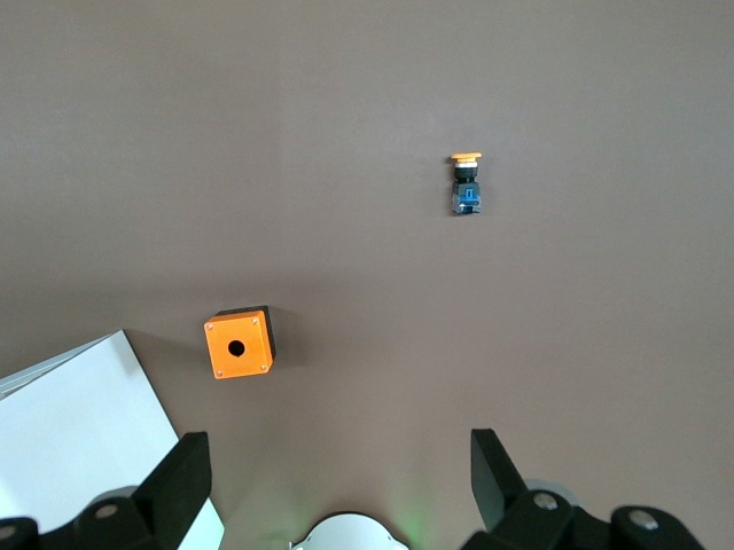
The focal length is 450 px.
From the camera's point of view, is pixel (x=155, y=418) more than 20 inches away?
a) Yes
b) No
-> a
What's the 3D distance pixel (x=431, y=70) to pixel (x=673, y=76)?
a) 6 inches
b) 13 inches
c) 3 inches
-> b
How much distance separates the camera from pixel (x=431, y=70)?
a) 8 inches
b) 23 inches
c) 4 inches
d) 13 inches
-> b
